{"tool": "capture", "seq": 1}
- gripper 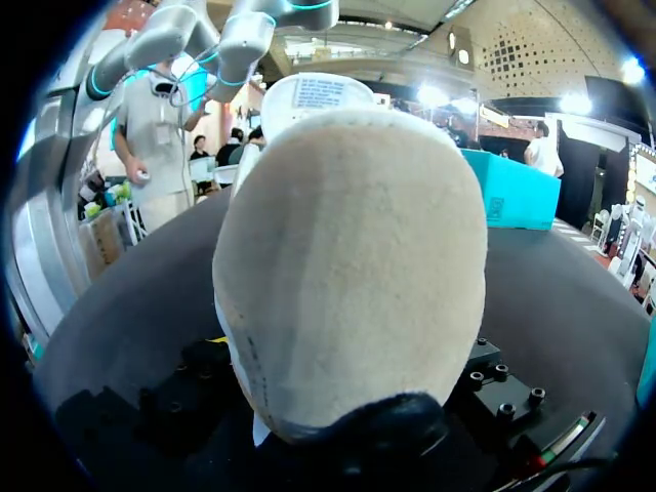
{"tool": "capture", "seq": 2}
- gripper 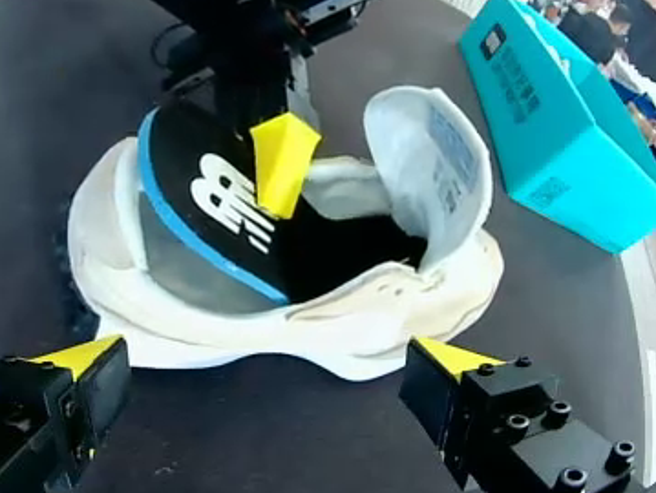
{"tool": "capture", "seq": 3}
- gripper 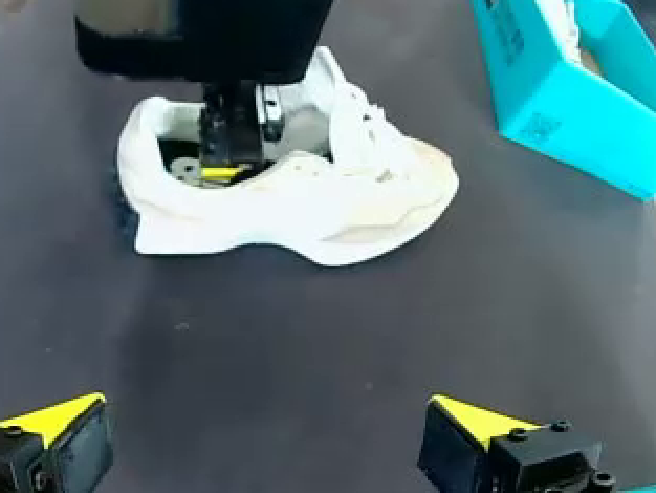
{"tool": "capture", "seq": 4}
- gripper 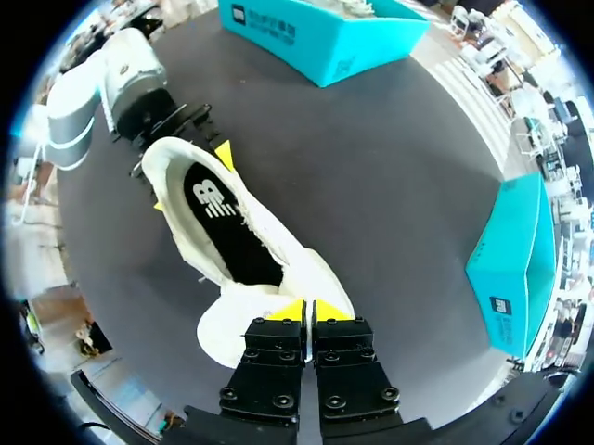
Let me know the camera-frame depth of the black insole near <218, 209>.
198 mm
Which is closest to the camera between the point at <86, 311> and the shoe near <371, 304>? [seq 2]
The shoe near <371, 304>
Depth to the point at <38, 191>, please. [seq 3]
331 mm
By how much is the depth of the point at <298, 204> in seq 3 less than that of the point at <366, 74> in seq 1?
4208 mm
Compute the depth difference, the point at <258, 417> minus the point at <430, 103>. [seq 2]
67 mm
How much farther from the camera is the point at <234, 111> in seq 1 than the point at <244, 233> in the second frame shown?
3293 mm
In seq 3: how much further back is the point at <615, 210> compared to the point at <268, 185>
241 mm
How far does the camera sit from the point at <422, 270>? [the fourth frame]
267 mm
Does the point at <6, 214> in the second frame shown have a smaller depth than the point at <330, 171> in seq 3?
Yes
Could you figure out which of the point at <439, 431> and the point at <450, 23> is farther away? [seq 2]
The point at <450, 23>
